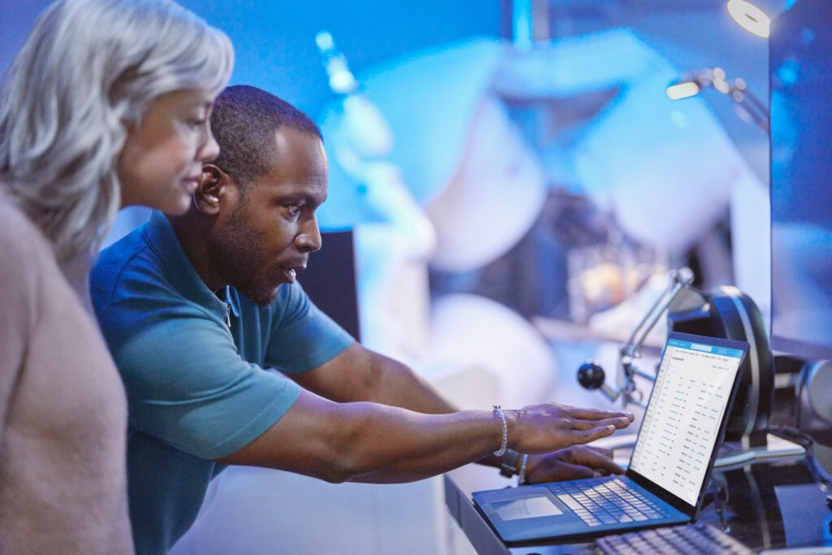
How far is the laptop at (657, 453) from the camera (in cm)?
93.9
